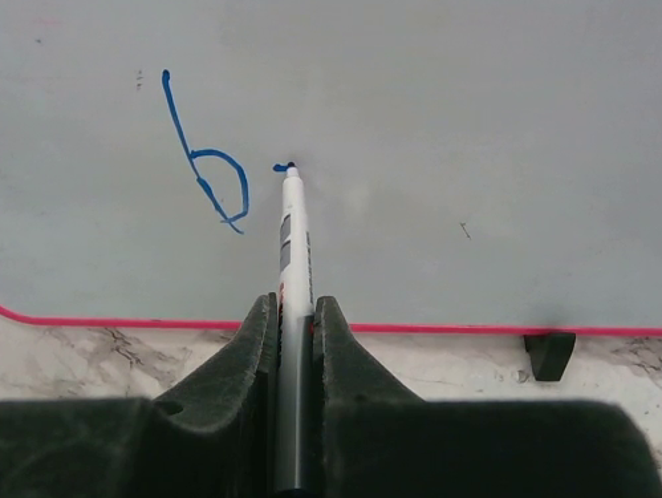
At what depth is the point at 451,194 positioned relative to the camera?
210 mm

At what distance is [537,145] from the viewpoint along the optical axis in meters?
0.193

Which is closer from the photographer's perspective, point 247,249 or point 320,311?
point 320,311

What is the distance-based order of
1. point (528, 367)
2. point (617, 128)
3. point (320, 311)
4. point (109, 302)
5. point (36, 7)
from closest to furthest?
point (320, 311) → point (36, 7) → point (617, 128) → point (109, 302) → point (528, 367)

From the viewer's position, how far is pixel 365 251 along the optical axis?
234mm

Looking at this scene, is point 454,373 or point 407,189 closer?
point 407,189

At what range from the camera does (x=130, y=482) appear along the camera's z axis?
0.038 m

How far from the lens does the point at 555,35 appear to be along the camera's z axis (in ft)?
0.543

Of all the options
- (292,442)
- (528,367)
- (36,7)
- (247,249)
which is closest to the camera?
(292,442)

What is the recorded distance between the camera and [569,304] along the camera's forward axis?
0.825 feet

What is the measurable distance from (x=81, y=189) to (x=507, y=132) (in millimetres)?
171

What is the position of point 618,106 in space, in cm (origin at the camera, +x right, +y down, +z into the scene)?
(10.1, -5.0, 18.1)

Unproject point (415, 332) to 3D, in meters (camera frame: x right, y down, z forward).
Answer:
(0.044, 0.043, 0.271)

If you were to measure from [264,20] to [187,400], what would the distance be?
0.130 m

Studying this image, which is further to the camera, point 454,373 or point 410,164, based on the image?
point 454,373

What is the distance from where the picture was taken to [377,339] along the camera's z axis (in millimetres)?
288

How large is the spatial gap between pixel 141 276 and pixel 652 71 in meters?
0.224

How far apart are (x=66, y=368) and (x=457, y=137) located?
0.235 meters

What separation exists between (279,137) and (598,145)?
0.119m

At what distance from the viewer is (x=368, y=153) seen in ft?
0.652

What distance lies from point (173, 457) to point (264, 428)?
4.7 centimetres

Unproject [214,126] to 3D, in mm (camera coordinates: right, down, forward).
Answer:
(-44, -45, 193)

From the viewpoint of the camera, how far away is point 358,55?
17.3cm
